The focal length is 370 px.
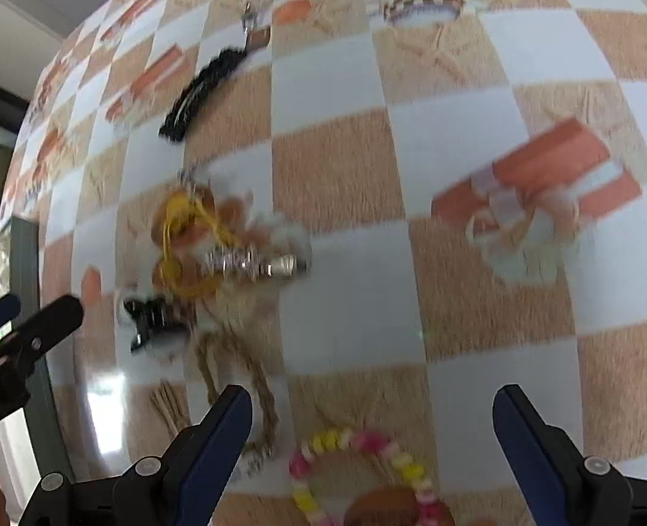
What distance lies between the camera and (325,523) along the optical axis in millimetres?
150

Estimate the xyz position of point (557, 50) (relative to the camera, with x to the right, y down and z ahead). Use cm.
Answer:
(12.5, -12.5, 15.3)

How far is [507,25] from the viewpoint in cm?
16.6

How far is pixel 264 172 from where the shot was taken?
19.9cm

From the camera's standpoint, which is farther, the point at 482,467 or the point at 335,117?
the point at 335,117

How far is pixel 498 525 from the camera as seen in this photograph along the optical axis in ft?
0.397

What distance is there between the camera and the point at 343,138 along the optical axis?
18.6 centimetres

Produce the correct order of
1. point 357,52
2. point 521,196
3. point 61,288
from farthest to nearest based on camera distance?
1. point 61,288
2. point 357,52
3. point 521,196

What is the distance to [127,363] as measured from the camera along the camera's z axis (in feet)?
0.701

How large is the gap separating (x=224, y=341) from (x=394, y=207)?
0.109m

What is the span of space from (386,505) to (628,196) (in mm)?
185

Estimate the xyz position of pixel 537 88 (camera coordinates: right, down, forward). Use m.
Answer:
(0.107, -0.094, 0.154)

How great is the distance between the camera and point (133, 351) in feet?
0.697

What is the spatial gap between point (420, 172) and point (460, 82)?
0.058 metres

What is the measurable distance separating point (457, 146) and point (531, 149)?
0.120 ft

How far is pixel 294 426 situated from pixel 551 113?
0.200m

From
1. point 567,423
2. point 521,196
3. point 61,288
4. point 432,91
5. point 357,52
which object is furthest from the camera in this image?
point 61,288

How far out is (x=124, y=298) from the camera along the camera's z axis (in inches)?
8.82

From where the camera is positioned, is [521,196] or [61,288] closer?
[521,196]

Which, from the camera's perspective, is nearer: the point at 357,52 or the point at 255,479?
the point at 255,479

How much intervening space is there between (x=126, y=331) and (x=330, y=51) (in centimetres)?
21.8

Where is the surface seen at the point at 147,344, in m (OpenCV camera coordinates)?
(-0.109, 0.047, 0.205)

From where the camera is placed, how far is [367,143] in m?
0.180
